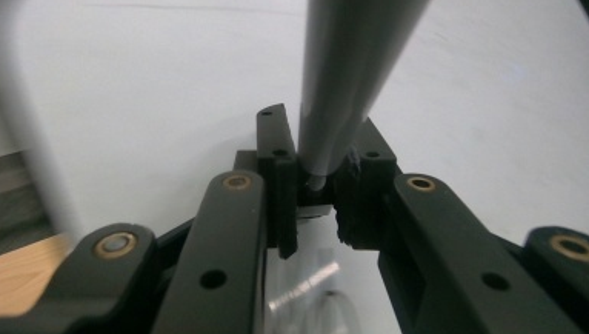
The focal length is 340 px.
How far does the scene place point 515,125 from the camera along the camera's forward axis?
19.2 cm

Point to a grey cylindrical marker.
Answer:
(354, 74)

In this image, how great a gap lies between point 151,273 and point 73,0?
3.61 inches

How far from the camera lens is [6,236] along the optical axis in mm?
1018

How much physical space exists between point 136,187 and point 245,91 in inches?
1.95

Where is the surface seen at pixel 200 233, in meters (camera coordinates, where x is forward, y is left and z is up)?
(0.063, 0.018, -0.012)

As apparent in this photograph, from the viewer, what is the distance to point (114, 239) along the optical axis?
0.063 metres

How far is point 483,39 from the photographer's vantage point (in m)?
0.202

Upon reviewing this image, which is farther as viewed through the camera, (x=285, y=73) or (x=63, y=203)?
(x=285, y=73)

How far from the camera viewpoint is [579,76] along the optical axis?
0.246 meters

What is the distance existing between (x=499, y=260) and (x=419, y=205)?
18 millimetres

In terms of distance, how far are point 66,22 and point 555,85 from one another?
0.908 ft

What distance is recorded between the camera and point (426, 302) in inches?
2.50

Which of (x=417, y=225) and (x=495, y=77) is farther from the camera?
(x=495, y=77)

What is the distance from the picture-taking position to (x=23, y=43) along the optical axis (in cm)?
9.2

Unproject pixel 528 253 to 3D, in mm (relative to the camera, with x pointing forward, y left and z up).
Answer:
(65, -45, -17)

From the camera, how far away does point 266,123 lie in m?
0.100

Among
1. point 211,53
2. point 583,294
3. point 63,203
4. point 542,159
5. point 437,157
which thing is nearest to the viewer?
point 583,294
